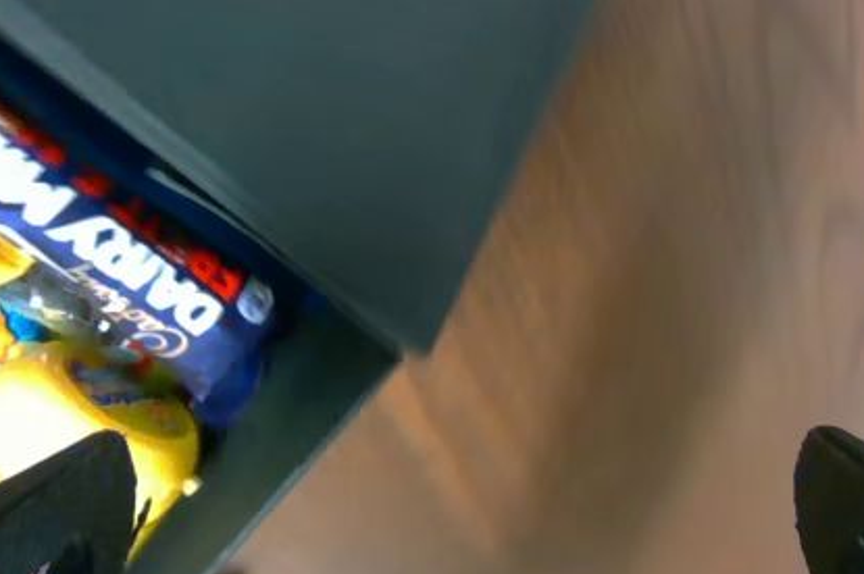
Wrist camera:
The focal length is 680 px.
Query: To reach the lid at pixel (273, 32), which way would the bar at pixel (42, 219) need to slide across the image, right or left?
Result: Right
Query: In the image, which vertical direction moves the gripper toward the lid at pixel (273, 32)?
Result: Up
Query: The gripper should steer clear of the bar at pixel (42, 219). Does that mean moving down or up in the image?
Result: Down
